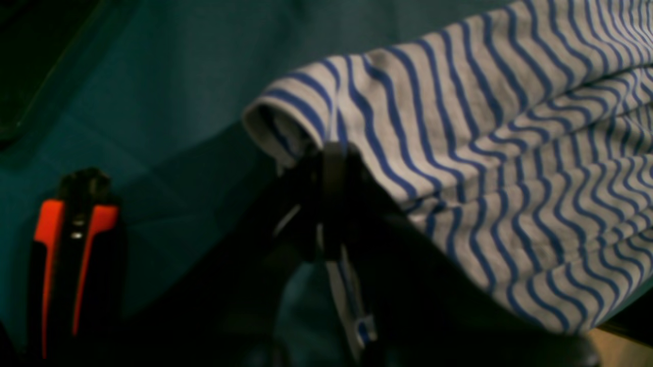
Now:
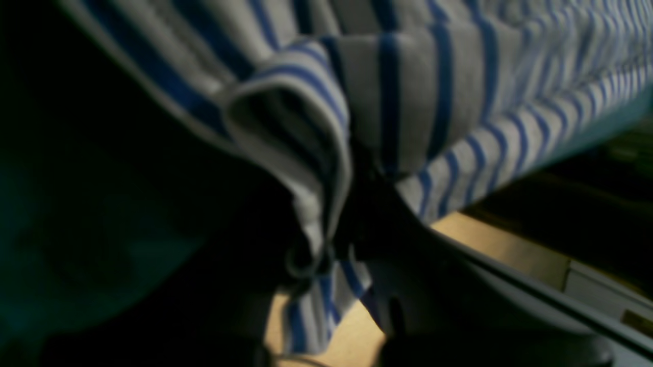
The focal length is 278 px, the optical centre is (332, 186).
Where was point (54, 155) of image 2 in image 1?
[328, 335]
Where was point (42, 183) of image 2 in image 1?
[322, 349]
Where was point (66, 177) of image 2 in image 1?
[331, 345]
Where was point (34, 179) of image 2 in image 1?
[320, 347]
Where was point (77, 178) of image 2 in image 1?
[335, 345]
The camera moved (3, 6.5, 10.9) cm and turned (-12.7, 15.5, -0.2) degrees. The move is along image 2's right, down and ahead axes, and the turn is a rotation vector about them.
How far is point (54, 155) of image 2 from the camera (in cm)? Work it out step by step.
In image 1: (328, 335)
Lens distortion: small
Without the rotation = (328, 335) rotated by (12.7, -15.5, 0.2) degrees = (254, 267)
Shift in x = 254 - 54 = 200 px
Pixels from centre = 254 - 332 = -78 px
Depth = (focal length * move right - pixels from centre * move ahead) / shift = (278 * 3 - (-78) * 10.9) / 200 = (834 - (-850.2)) / 200 = 1684.2 / 200 = 8.4 cm
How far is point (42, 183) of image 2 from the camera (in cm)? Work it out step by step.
In image 1: (322, 349)
Lens distortion: small
Without the rotation = (322, 349) rotated by (12.7, -15.5, 0.2) degrees = (248, 279)
Shift in x = 248 - 42 = 206 px
Pixels from centre = 248 - 332 = -84 px
Depth = (focal length * move right - pixels from centre * move ahead) / shift = (278 * 3 - (-84) * 10.9) / 206 = (834 - (-915.6)) / 206 = 1749.6 / 206 = 8.5 cm
